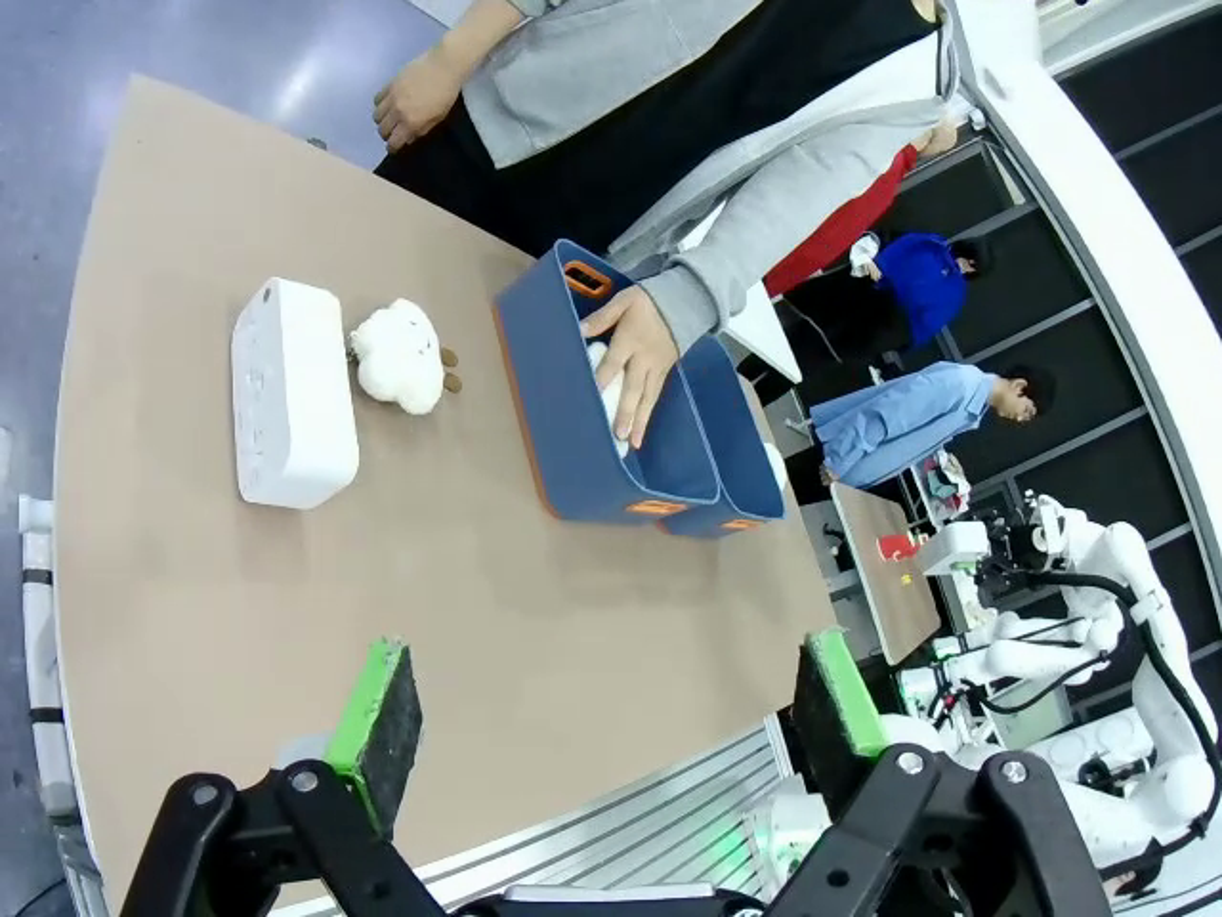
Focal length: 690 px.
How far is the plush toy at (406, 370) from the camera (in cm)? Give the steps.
Actual span ≈ 8.7 cm
Endpoints: (370, 316), (433, 410)
Span in the image = √((433 - 370)² + (410 - 316)²) = 113 px
Distance from the camera = focal length × actual span / span in the image = 690 × 8.7 / 113 = 53.1 cm
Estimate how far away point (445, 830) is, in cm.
40.1
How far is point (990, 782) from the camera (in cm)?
8.6
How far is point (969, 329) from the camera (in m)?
4.676
